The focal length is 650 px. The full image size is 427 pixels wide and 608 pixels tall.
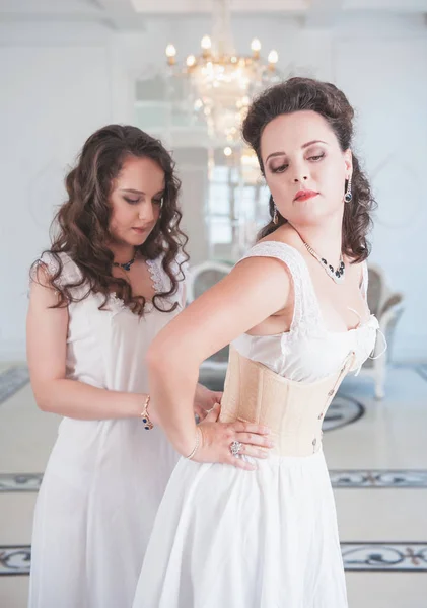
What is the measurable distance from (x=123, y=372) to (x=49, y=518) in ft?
1.31

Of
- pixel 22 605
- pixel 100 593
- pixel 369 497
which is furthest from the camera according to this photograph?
pixel 369 497

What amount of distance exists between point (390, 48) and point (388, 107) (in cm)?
61

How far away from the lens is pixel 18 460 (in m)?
3.96

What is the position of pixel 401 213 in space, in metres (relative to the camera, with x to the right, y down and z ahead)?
(1.98, -0.96, 6.86)

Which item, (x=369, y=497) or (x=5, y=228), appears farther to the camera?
(x=5, y=228)

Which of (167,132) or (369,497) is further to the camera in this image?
(167,132)

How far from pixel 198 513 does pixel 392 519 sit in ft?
6.85

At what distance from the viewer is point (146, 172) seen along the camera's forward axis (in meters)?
1.57

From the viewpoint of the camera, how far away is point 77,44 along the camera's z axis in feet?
22.4

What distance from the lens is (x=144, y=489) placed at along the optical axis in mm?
1650

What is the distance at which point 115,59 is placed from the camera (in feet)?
22.5

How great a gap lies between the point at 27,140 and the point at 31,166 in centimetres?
28

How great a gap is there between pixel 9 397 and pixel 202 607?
15.2ft

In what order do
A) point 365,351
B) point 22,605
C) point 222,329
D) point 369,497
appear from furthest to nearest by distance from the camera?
point 369,497, point 22,605, point 365,351, point 222,329

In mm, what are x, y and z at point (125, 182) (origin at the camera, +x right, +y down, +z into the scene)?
(-211, -290, 1551)

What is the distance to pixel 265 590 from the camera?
1.21 metres

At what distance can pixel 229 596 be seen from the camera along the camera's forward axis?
122 centimetres

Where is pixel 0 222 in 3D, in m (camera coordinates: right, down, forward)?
(-2.31, -0.88, 7.03)

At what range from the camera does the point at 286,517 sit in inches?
49.0

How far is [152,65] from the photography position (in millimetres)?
6848

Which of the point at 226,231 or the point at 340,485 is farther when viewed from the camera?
the point at 226,231

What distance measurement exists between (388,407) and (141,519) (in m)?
3.61
